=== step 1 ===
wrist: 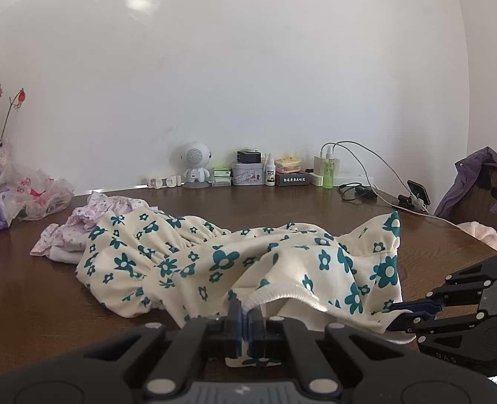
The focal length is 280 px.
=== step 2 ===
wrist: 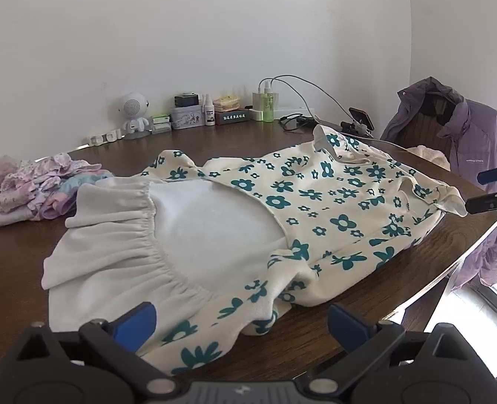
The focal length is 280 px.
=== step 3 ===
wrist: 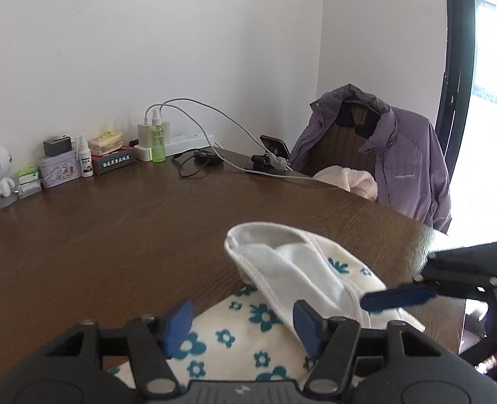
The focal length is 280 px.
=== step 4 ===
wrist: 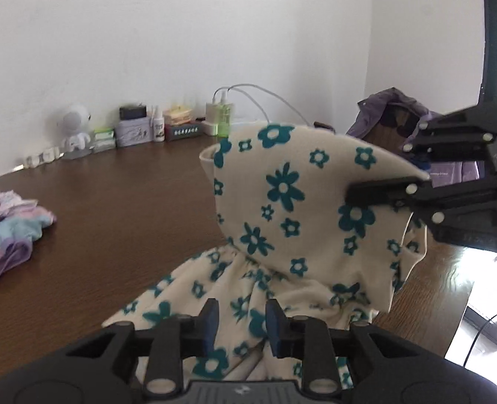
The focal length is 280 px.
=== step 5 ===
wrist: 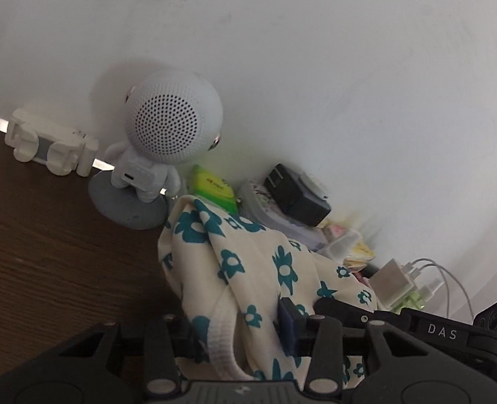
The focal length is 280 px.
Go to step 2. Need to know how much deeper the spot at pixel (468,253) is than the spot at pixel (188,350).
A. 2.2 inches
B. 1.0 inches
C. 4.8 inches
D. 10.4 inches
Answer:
C.
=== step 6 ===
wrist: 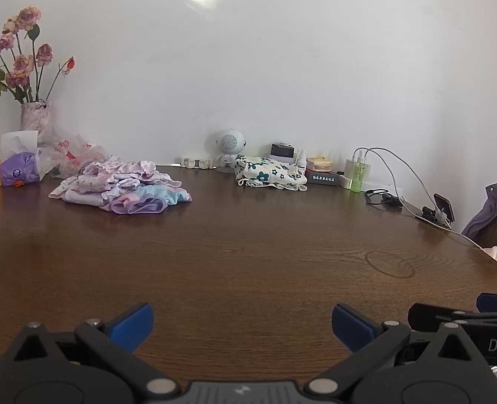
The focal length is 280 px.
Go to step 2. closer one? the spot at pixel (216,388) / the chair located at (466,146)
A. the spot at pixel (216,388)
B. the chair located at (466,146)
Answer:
A.
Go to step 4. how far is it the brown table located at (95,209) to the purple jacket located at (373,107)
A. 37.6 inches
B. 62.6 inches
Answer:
A.
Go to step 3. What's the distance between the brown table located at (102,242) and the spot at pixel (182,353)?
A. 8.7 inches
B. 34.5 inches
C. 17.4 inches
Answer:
A.
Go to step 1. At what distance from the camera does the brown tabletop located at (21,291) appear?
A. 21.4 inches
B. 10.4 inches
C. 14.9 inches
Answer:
B.
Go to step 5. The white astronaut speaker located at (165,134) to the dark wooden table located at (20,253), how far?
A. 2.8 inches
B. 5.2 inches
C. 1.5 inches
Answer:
B.
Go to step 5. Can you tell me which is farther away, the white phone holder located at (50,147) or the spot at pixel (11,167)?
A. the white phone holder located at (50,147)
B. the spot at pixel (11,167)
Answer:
A.
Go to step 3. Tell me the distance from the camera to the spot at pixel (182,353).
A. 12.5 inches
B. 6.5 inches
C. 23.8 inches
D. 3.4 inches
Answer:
B.
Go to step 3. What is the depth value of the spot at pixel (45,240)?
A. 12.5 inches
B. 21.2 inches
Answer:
A.
